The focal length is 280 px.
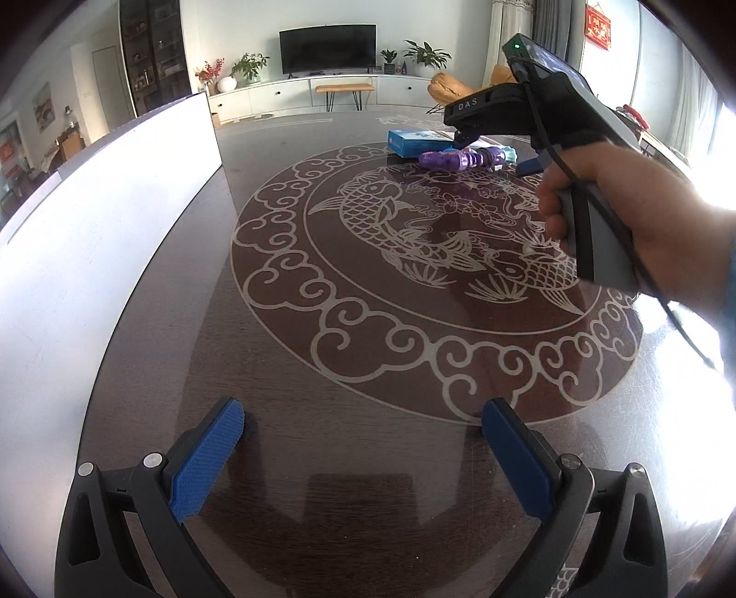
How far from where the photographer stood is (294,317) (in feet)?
0.481

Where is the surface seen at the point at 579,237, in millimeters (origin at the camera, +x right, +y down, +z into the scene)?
(125, -47, 122)

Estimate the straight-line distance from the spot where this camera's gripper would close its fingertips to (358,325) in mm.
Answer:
34

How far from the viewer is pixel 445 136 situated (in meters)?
0.259

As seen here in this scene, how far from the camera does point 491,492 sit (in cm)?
9.4

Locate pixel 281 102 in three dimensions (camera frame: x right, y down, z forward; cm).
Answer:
(-75.6, -206.5, 204.6)

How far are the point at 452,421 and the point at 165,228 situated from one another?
257 millimetres

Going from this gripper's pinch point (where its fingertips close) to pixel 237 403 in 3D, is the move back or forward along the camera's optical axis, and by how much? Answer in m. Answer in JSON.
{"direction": "back", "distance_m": 0.026}

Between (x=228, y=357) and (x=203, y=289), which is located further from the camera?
(x=203, y=289)

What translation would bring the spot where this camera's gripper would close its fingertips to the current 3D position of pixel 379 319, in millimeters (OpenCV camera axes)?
(10, -34, 15)

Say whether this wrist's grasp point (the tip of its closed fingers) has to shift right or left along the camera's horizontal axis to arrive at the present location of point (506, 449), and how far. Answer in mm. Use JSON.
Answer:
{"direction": "right", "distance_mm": 53}

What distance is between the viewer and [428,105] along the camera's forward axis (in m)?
2.070

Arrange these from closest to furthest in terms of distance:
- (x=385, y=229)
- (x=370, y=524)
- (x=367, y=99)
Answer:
(x=370, y=524) → (x=385, y=229) → (x=367, y=99)

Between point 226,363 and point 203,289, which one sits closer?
point 226,363

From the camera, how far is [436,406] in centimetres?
11.8

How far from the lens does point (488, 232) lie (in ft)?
0.634

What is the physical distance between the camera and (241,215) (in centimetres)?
20.8

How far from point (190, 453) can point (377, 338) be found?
3.87 inches

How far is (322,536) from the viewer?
8.6cm

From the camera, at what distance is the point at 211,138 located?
24.5 cm

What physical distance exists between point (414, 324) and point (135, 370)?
6.40 inches

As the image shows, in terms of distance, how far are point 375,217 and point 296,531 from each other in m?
0.198

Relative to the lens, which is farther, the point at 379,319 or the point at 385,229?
the point at 385,229

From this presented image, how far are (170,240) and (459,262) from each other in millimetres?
228

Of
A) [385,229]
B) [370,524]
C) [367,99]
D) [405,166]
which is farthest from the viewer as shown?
[367,99]

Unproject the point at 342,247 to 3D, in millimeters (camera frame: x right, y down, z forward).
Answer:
(-11, -46, 179)

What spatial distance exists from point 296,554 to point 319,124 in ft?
1.613
